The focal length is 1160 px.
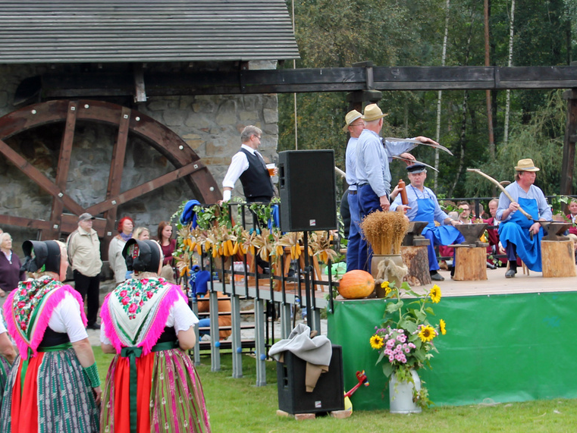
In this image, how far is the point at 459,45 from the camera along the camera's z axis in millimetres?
32854

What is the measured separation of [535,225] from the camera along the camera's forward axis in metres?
10.5

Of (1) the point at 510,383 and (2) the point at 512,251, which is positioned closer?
(1) the point at 510,383

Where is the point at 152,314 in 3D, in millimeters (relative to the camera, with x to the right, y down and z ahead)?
(-606, 435, 5215)

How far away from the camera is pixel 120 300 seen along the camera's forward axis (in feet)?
17.3

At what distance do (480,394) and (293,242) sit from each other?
77.7 inches

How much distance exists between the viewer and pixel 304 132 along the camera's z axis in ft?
92.3

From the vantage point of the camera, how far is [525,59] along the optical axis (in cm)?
3262

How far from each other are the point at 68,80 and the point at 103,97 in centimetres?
58

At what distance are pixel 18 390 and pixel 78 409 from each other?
303 mm

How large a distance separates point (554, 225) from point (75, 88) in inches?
298

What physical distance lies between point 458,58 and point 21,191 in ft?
61.9

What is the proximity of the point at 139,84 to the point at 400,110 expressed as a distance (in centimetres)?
1610

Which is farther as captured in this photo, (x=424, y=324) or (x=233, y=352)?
(x=233, y=352)

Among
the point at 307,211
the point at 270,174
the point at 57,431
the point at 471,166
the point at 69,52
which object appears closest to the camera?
the point at 57,431

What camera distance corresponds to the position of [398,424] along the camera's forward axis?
8.09 metres

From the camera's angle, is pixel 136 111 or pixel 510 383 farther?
pixel 136 111

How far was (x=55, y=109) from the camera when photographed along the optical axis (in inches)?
619

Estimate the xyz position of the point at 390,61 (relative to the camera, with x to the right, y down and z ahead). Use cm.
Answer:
(250, -380, 2815)

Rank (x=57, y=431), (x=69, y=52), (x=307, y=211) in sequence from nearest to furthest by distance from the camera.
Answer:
(x=57, y=431) → (x=307, y=211) → (x=69, y=52)

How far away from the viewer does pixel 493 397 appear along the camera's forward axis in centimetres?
867

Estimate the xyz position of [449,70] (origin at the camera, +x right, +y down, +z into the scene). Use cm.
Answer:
(233, -212, 1668)

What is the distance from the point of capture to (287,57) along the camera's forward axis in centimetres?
1524
